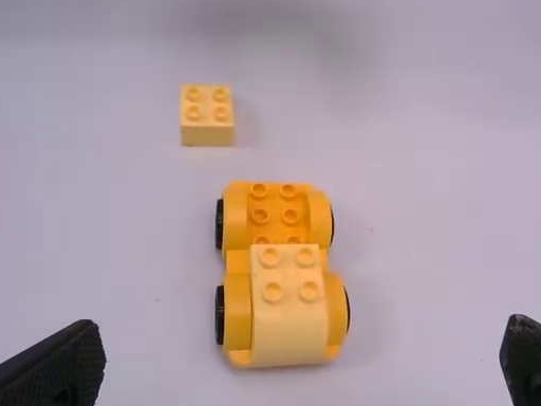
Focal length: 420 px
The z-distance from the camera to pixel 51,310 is 20.0 cm.
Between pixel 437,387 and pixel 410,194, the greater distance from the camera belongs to pixel 410,194.
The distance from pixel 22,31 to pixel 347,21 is 25.4 cm.
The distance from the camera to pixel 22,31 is 29.8 cm.
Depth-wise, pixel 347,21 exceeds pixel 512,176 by 7.3 cm.
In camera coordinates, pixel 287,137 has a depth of 27.8 cm.
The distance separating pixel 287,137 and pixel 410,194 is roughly 8.9 cm.
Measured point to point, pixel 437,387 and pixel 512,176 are 16.8 cm apart.
